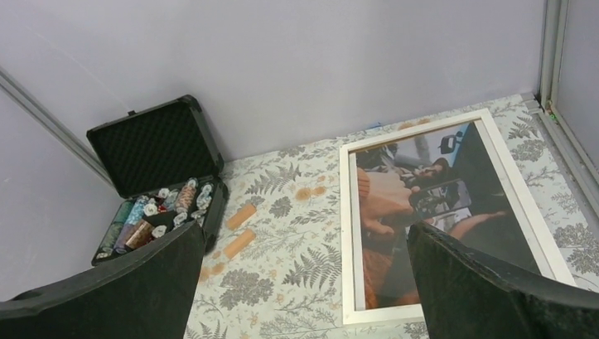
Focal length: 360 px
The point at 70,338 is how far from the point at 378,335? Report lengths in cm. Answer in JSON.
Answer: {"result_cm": 56.1}
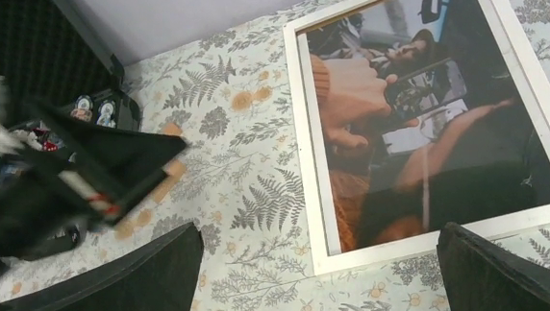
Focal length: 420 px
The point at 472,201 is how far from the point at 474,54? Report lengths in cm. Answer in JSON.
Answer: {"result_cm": 21.8}
